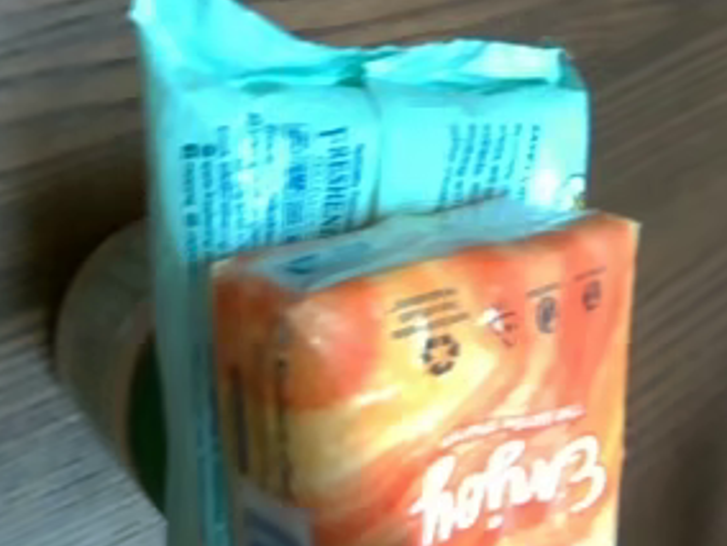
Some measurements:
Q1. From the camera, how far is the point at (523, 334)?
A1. Along the camera's viewing axis, the point at (523, 334) is 108mm out.

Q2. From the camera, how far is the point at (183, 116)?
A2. Along the camera's viewing axis, the point at (183, 116) is 105mm out.

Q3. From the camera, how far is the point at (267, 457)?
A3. Along the camera's viewing axis, the point at (267, 457) is 102mm out.

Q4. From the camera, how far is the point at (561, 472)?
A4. Along the camera's viewing axis, the point at (561, 472) is 115mm out.

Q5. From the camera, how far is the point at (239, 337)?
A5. Along the camera's viewing axis, the point at (239, 337) is 102mm out.

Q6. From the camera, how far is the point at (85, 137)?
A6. Along the camera's viewing axis, the point at (85, 137) is 198mm out.

